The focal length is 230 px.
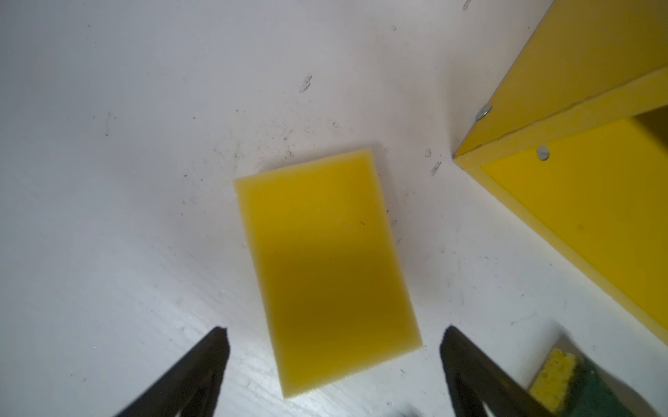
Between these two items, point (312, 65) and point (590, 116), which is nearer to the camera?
point (590, 116)

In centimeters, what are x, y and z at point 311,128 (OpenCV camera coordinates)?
(-1.3, -4.4, 14.7)

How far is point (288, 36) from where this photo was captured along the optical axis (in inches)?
5.91

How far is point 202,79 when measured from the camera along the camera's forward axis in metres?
0.142

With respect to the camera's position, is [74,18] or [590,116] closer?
[590,116]

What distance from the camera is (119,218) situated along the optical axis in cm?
13.0

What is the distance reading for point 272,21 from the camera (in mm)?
150

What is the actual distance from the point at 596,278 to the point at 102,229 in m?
0.309

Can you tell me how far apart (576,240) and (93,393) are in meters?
0.293

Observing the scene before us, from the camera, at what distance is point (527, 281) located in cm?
15.8

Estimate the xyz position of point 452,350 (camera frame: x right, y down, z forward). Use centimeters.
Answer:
(4.4, 5.1, 8.7)

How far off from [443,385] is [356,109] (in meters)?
0.171

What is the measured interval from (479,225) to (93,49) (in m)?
0.256

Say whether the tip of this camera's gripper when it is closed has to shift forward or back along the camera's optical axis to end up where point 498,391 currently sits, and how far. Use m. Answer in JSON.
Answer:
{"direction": "back", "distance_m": 0.031}

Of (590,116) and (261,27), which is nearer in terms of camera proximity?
(590,116)

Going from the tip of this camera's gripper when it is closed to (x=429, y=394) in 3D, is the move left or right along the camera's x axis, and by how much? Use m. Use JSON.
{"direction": "right", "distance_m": 0.059}

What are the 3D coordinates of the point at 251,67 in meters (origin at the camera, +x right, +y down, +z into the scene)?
(-0.050, -0.079, 0.146)

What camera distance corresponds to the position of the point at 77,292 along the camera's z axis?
0.409ft

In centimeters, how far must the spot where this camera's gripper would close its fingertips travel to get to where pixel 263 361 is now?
6.4

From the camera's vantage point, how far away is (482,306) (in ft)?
0.500

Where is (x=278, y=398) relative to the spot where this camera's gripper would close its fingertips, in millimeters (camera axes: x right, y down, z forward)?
(-31, 53, 38)

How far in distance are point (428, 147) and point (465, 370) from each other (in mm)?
117

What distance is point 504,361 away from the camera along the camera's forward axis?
0.498 feet

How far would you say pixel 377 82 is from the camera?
154 millimetres

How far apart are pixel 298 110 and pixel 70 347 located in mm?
172
